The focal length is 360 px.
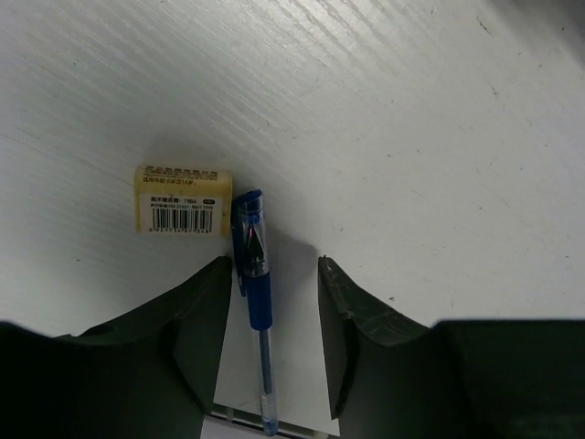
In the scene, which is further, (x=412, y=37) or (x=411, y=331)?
(x=412, y=37)

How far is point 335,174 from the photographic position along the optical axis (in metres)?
0.14

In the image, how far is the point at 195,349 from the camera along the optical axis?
3.50 inches

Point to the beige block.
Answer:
(181, 198)

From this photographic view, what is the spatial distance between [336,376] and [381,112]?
0.10 meters

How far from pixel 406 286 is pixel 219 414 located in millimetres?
123

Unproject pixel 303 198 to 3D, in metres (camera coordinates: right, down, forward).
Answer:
(0.007, -0.010, 0.143)

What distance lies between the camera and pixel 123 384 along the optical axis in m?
0.06

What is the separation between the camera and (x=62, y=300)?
0.15 metres

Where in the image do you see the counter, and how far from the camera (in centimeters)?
(430, 128), 13.9 centimeters

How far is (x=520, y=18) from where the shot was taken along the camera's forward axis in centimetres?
12.5

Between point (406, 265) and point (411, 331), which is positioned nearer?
point (411, 331)

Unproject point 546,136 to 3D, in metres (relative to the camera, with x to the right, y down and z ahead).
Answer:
(0.110, -0.037, 0.150)

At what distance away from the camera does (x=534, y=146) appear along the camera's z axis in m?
0.15

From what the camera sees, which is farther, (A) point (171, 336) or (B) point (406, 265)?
(B) point (406, 265)

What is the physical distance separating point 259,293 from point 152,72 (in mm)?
91

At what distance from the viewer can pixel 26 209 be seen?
0.13 meters

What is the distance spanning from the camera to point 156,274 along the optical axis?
148 mm

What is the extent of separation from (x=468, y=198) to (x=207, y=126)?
0.379ft
